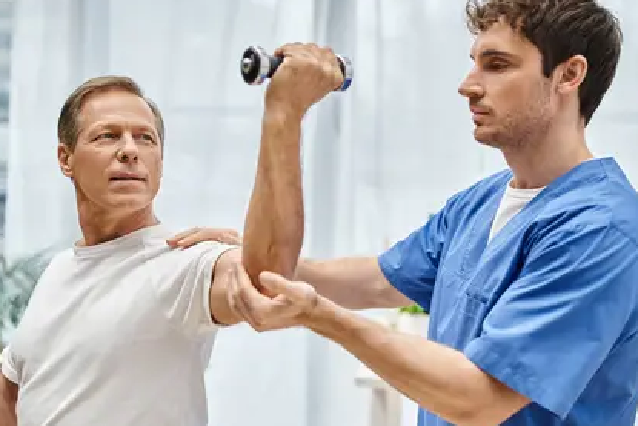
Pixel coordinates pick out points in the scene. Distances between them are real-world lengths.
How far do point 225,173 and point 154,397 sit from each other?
183 cm

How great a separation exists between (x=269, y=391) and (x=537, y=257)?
77.3 inches

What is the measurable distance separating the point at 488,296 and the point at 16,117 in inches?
90.4

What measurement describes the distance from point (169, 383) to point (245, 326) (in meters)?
1.81

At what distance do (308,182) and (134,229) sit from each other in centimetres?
158

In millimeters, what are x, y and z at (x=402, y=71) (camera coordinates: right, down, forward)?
(259, -441, 2915)

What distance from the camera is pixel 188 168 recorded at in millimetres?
3125

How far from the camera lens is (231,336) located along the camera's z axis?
3.15 metres

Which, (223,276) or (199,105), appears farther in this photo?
(199,105)

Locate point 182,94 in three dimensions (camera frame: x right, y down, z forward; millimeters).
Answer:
(-448, -388, 3101)

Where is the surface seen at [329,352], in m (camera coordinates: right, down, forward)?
(0.04, 0.45, 3.04)

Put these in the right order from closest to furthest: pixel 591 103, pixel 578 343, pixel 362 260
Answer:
pixel 578 343, pixel 591 103, pixel 362 260

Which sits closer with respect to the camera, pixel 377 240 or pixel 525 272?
pixel 525 272

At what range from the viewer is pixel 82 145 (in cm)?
142

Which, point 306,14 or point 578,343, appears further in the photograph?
point 306,14

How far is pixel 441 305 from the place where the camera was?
1.52m

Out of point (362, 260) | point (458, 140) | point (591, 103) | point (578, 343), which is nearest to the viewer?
point (578, 343)

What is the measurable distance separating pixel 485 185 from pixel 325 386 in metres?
1.56

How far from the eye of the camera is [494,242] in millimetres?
1430

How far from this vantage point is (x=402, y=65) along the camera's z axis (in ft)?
9.56

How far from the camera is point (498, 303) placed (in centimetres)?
127

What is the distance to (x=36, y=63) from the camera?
10.5ft

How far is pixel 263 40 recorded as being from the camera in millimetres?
3025
